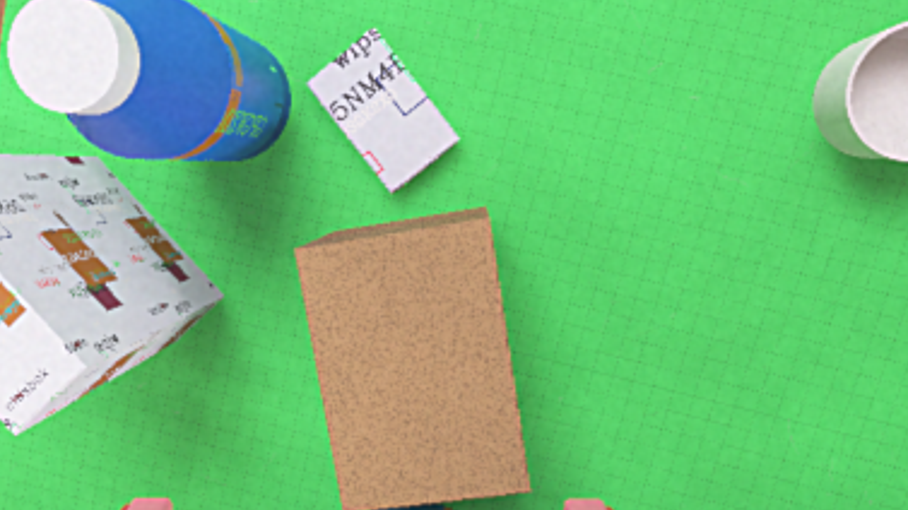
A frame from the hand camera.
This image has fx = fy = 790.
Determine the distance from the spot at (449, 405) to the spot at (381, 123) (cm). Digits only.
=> 12.5
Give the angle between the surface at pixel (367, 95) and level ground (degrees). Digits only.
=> 0
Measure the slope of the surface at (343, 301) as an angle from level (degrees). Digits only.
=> 0
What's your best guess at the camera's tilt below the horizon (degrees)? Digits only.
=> 84
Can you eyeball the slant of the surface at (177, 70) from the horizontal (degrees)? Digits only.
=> 64
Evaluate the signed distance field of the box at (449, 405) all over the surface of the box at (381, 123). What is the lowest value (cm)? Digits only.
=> 1.2
